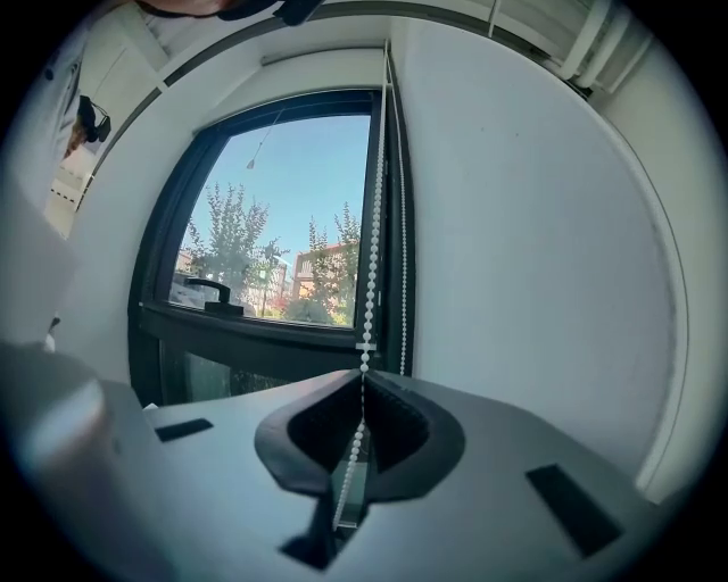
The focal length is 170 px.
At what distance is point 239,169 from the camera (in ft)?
1.179

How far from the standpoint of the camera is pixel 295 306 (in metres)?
0.324

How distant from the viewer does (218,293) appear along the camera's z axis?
318 mm

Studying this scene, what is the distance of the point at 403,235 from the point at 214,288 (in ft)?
1.289

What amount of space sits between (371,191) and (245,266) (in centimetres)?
31.4

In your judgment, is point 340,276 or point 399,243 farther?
point 340,276

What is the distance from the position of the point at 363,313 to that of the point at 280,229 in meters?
0.259

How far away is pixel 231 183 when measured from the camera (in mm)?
356

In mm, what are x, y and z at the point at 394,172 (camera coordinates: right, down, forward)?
(51, -208, 269)

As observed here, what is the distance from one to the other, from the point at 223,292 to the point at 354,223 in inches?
12.93

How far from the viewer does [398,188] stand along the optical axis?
0.855 ft

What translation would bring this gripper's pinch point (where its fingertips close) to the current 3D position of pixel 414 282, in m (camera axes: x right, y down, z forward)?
(0.075, -0.062, 0.126)

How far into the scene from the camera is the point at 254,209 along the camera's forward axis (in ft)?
1.138

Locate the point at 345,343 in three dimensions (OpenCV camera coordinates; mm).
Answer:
(-31, 85, 258)

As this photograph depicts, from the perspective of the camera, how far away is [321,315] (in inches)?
12.47

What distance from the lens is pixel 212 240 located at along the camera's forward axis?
348 millimetres

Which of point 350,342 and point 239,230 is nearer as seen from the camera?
point 350,342

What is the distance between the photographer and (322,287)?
1.068ft

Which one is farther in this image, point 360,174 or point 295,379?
point 360,174

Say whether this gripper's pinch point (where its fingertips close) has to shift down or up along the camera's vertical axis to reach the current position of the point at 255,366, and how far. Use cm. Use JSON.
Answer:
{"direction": "down", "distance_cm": 8.9}

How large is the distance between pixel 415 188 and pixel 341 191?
16.8cm

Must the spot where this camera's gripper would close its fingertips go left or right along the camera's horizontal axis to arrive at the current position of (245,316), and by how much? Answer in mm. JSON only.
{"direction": "left", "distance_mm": 239}

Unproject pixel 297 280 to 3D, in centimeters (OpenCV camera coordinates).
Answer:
(-13.6, -1.8, 33.0)

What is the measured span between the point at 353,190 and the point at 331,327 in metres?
0.290

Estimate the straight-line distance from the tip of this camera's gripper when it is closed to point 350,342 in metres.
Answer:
0.155
